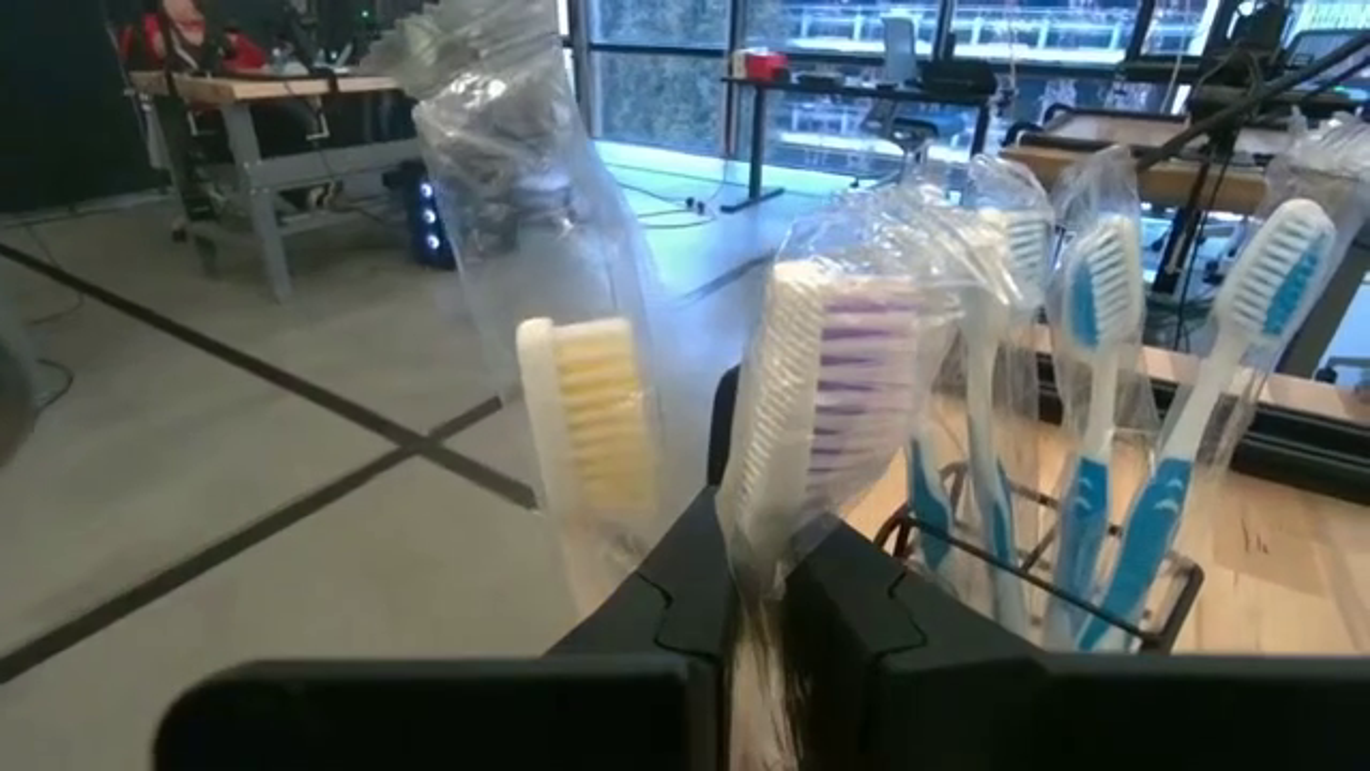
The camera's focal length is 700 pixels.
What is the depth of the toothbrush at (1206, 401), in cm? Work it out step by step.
Physical span: about 10.4 cm
Edges: (1104, 592), (1314, 202)
Span in pixels = sqrt((1314 - 1104)^2 + (592 - 202)^2) = 443 px
Distance from the camera = focal length * physical span / span in pixels = 700 * 10.4 / 443 = 16.4 cm
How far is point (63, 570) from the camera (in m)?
1.491
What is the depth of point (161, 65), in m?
2.677
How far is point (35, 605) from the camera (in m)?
1.404
